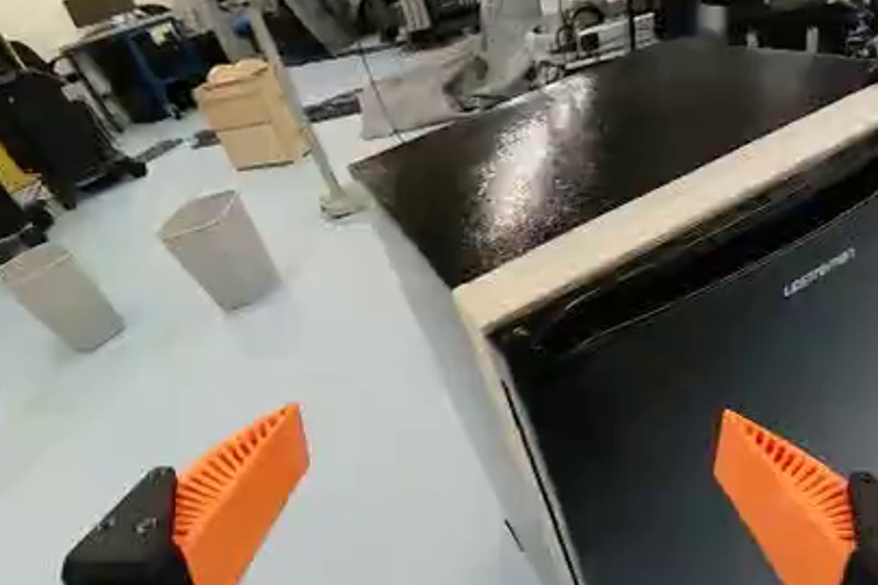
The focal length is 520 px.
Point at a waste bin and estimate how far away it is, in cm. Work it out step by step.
Location: (209, 235)
Opposite edges: (193, 203), (244, 305)
Span in pixels = √((244 - 193)² + (305 - 203)²) = 114 px
True span ≈ 41.9 cm
Distance = focal length × true span / span in pixels = 520 × 41.9 / 114 = 191.1 cm
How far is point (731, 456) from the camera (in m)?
0.174
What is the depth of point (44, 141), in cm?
369.2
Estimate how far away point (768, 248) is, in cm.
34.0
